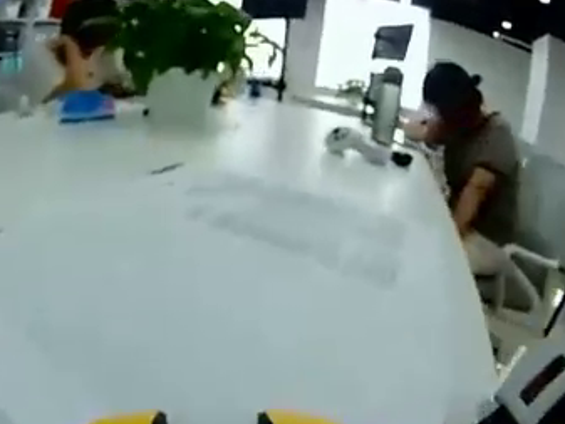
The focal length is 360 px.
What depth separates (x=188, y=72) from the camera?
0.666m

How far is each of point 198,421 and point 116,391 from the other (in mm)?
36

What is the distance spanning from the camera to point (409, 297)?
225 millimetres

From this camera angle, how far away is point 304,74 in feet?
16.651

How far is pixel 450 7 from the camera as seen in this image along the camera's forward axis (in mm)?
4410

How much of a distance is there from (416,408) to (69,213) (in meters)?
0.276

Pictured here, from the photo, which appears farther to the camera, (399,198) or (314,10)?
(314,10)

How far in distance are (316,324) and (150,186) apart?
224mm

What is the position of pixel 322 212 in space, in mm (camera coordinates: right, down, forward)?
(39, -1, 342)

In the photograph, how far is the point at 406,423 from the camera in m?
0.130

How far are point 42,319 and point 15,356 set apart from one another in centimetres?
2.8

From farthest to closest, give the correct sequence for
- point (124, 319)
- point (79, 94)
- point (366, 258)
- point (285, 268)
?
point (79, 94)
point (366, 258)
point (285, 268)
point (124, 319)

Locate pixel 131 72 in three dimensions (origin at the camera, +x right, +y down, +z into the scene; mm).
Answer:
(-277, -283, 615)

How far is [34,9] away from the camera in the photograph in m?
3.694

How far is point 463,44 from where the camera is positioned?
4.545 meters

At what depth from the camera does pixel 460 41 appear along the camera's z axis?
4546 mm

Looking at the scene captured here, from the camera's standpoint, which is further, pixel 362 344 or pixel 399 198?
pixel 399 198

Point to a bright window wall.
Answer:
(366,32)
